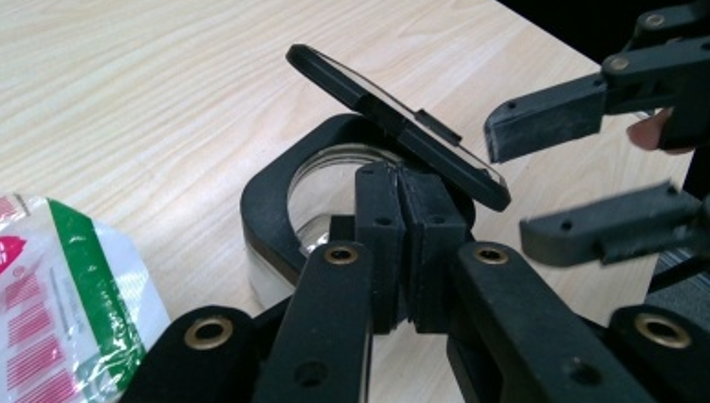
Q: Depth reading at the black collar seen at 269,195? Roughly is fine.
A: around 135 millimeters
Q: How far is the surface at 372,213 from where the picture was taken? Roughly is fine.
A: around 84 millimeters
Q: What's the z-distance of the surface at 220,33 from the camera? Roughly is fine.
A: around 305 millimeters
